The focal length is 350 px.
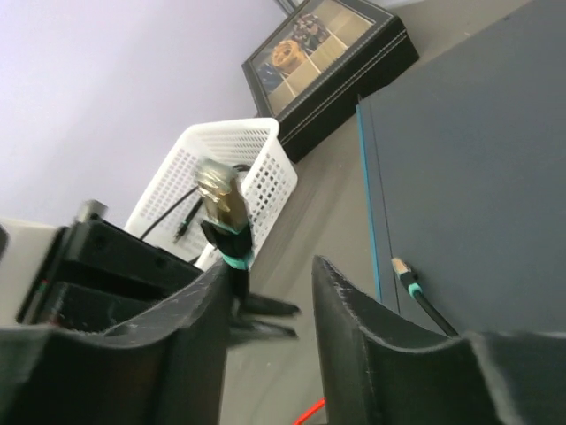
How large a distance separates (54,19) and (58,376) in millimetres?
784

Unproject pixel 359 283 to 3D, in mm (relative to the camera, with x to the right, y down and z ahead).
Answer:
(85, 76, 386)

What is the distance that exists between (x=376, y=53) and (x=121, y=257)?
0.456m

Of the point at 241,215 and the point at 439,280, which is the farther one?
the point at 439,280

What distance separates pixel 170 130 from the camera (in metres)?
0.772

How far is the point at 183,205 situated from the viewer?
2.392 feet

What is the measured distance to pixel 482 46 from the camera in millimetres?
379

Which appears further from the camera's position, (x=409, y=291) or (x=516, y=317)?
(x=409, y=291)

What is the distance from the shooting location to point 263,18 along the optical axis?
81.1 centimetres

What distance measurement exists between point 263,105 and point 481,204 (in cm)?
40.7

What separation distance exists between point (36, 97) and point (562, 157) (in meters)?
0.783

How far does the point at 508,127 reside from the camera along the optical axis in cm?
31.2

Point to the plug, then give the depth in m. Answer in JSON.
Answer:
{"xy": [219, 197], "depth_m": 0.108}

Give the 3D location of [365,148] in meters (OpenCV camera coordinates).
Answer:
(0.101, -0.082, 0.424)

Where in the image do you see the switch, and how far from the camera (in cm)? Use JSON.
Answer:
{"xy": [478, 177], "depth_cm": 30.7}

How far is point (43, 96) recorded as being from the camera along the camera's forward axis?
0.635m

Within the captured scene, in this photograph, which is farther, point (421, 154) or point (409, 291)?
point (421, 154)

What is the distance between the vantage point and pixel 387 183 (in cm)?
37.5

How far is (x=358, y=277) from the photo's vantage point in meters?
0.391
